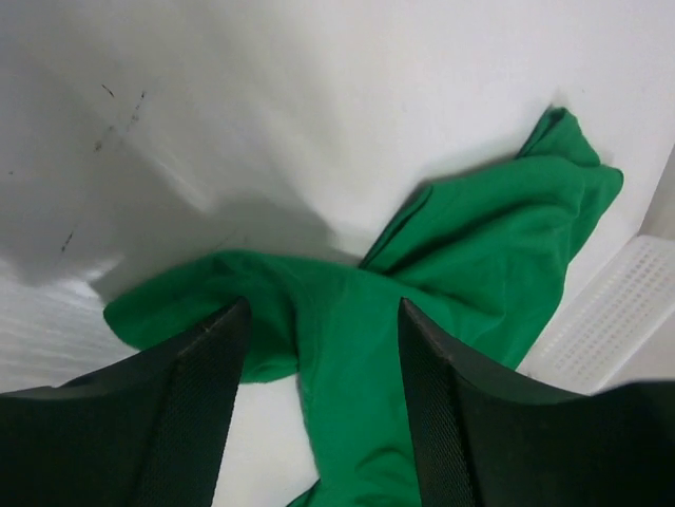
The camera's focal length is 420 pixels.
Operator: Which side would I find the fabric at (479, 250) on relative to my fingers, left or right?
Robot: Measured against the claw, the fabric at (479, 250) lies right.
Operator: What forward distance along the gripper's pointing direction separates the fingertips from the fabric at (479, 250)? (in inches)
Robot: The gripper's remaining advance to be level with the fabric at (479, 250) is 3.1 in.
